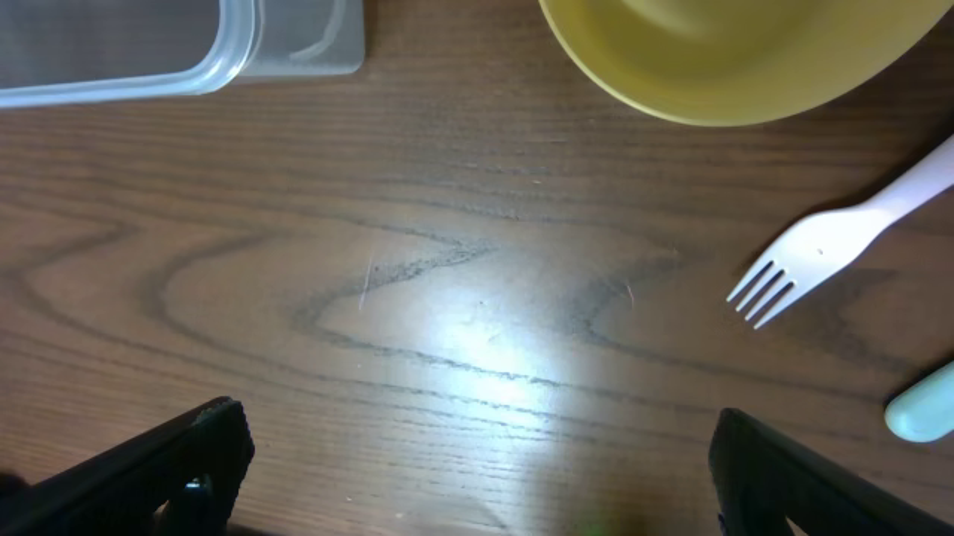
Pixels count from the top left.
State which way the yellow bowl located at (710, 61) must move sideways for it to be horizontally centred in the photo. Left.
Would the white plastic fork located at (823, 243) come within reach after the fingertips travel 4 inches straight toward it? No.
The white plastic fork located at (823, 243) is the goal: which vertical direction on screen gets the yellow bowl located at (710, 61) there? Down.
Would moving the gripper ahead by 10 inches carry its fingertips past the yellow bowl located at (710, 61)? Yes.
